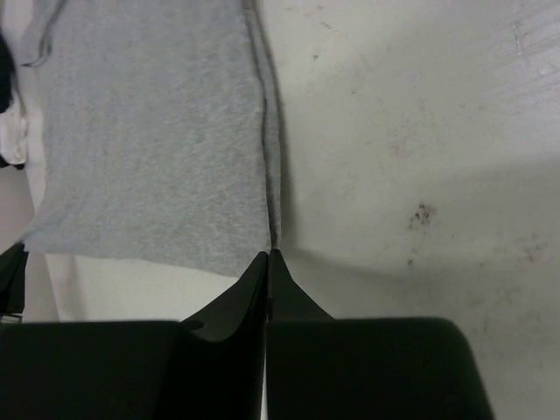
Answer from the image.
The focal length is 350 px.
### Point to any cloth, then give the depth in millimetres. If something is missing from the image, reply 'skip'.
(149,131), 236 millimeters

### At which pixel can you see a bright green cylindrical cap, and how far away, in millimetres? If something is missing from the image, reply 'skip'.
skip

### Work out how far the spot at (41,57) is from the camera's viewpoint. Use millimetres.
Around 394 millimeters

### Tell me if the spot at (431,120) is nearer to the camera than 250 millimeters. (yes/no)
Yes

